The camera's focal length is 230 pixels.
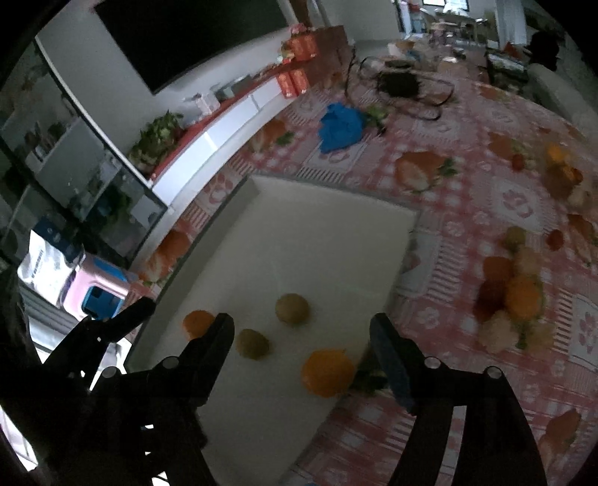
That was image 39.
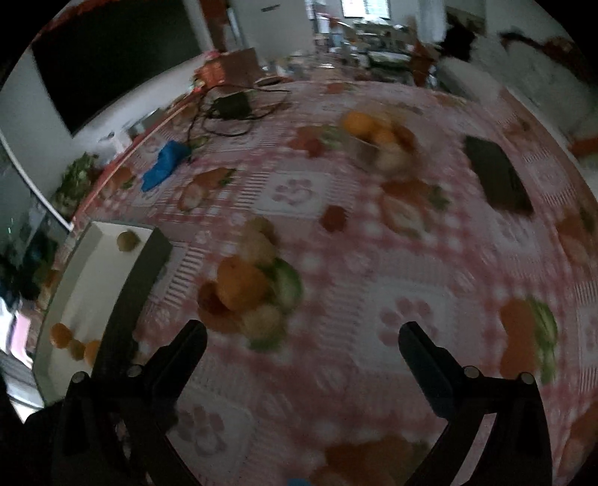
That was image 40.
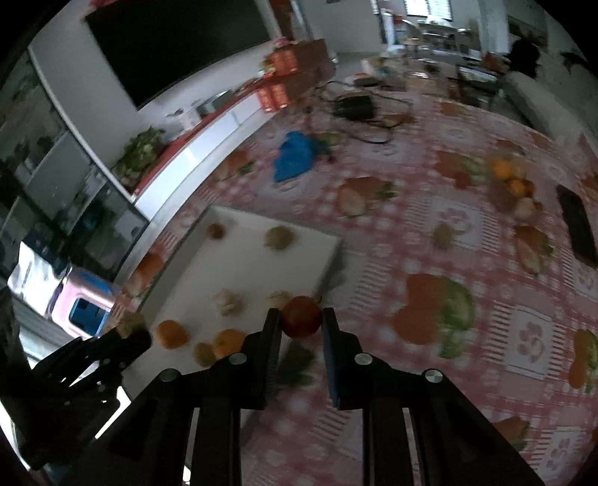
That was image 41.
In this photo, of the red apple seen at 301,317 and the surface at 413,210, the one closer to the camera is the red apple seen at 301,317.
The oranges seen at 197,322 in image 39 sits 18.6 centimeters from the camera.
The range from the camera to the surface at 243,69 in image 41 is 176.1 centimeters.
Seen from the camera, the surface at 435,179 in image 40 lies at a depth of 22.1 centimeters.
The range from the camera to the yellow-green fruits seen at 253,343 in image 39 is 17.3 centimeters.
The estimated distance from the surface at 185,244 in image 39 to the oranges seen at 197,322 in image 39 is 13.2 centimeters.
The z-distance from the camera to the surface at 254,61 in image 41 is 181.2 centimeters.
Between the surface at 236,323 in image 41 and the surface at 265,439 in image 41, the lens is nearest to the surface at 265,439 in image 41.
